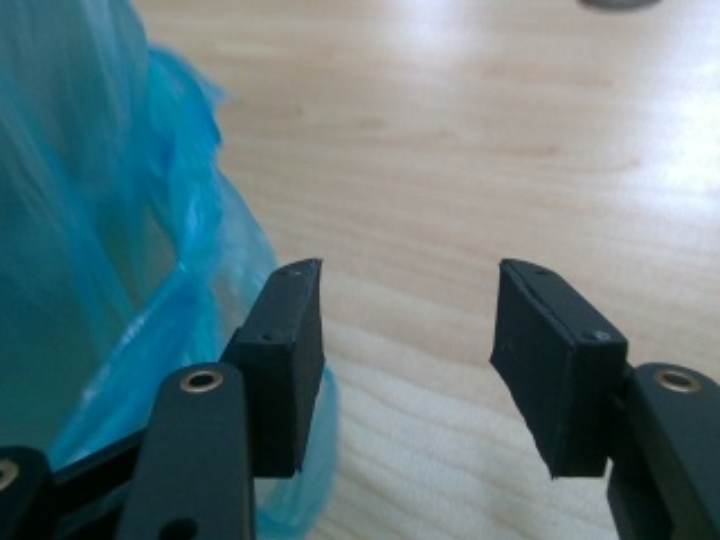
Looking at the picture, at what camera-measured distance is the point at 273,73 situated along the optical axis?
1.014 feet

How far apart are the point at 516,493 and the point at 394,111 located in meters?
0.191

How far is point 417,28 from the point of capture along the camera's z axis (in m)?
0.314

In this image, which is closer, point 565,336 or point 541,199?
point 565,336

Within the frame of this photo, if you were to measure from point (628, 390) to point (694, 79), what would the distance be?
8.78 inches

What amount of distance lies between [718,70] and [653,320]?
0.510 ft

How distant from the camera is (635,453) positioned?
6.5cm

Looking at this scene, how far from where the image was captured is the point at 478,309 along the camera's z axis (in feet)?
0.538

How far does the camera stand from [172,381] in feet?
0.226

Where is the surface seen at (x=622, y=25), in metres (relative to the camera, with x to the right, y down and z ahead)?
(0.147, -0.137, 0.269)

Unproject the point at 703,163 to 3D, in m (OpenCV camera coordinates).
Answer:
(0.135, -0.042, 0.188)

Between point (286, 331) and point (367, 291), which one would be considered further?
point (367, 291)

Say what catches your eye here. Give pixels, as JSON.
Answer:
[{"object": "bag", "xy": [41, 226]}]

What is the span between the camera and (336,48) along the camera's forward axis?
315 mm

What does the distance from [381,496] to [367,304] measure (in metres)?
0.065

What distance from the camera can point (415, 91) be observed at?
0.263 meters

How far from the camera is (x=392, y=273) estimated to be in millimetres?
181

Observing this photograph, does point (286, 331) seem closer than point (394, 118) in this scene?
Yes
